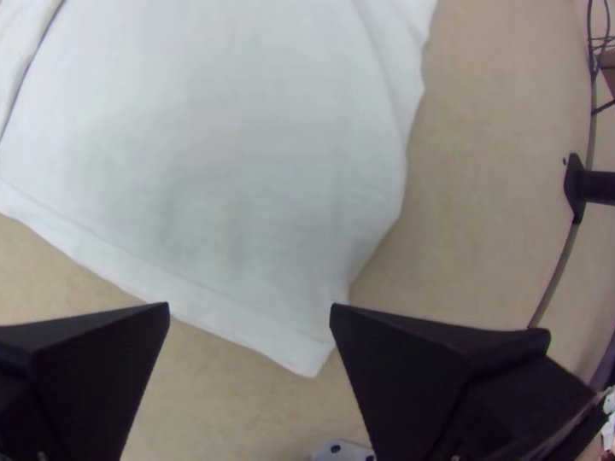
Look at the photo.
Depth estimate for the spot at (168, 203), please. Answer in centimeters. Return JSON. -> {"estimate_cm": 13.8}
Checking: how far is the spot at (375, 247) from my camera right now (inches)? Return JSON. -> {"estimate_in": 6.3}
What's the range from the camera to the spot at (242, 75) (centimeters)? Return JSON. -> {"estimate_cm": 13.6}
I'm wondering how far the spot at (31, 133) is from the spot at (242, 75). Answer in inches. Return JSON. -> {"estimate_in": 5.5}
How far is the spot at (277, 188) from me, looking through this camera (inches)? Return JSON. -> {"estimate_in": 5.8}
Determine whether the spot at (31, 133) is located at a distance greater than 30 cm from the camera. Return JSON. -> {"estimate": false}
